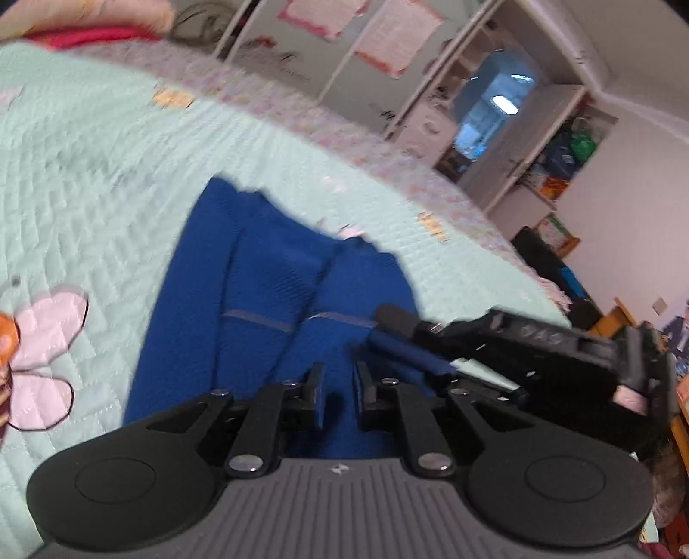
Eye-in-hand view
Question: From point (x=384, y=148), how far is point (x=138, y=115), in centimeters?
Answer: 94.5 centimeters

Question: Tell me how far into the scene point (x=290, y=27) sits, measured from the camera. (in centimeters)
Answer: 152.1 centimeters

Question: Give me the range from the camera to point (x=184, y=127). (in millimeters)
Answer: 381 millimeters

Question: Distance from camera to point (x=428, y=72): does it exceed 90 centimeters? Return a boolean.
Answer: true

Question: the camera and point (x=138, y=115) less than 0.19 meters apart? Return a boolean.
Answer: false

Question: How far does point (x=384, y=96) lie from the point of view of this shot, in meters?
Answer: 1.938 meters

